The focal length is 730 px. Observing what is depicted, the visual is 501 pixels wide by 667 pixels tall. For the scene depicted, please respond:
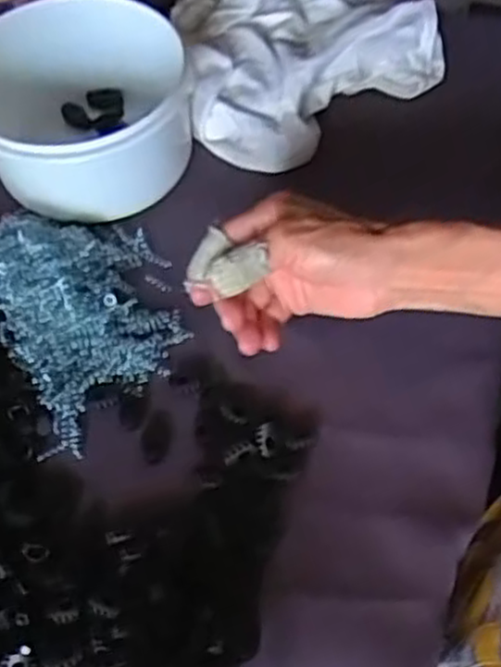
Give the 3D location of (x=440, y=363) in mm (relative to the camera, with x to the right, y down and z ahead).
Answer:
(127, 22, 488)

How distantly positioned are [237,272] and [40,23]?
0.954 ft

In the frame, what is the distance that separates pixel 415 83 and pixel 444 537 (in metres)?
0.398

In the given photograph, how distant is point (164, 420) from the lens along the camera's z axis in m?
0.477

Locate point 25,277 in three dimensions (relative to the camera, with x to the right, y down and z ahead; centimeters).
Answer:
(-14.5, -3.1, 51.0)

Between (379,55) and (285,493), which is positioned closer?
(285,493)

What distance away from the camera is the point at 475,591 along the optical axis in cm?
41.2

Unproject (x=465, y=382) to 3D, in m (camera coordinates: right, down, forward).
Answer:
(0.142, 0.034, 0.479)

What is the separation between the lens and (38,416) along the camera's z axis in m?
0.467

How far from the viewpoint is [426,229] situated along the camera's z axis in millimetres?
432

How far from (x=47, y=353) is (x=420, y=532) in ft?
0.869

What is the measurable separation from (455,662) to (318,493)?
0.127 m

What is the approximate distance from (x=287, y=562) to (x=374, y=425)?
11.2cm

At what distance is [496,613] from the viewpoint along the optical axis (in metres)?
0.377

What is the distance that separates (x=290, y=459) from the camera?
0.449 meters

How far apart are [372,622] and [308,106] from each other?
41.4 cm

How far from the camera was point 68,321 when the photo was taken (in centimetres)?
50.4

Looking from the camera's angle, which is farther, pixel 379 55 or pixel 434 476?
pixel 379 55

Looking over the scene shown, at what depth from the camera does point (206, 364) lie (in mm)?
499

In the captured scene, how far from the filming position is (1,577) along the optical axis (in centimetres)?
40.0
